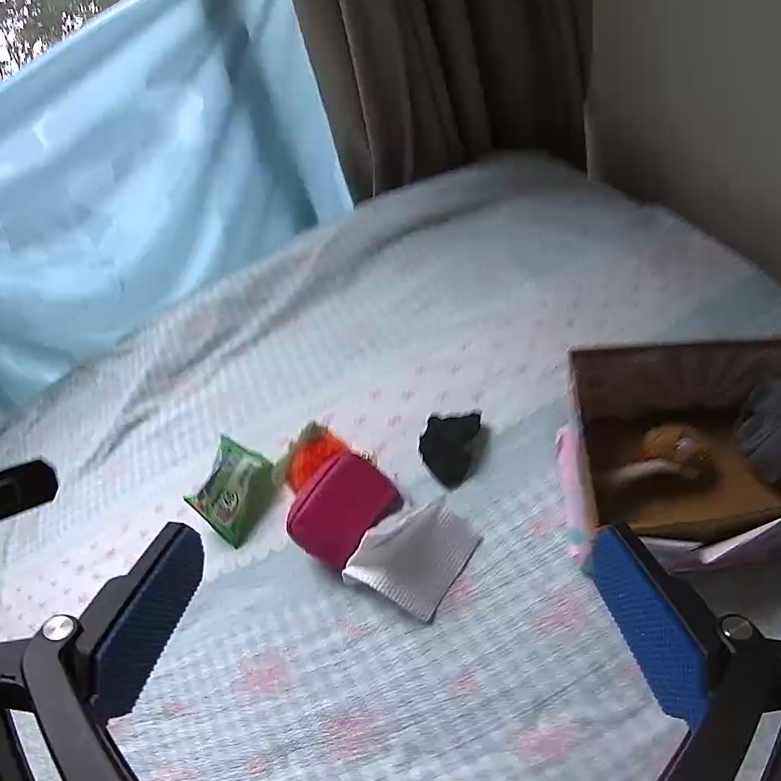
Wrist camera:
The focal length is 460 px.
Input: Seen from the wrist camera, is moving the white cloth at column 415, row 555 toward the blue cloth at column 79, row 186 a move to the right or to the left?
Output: left
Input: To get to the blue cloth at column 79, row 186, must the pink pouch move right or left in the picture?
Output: left
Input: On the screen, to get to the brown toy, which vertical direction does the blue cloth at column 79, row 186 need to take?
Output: down
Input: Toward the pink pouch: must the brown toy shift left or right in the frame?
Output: left
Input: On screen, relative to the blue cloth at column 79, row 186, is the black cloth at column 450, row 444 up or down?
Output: down
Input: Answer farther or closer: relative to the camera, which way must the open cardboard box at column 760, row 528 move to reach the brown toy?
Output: farther
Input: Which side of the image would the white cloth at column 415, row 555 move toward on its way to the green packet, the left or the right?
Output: left
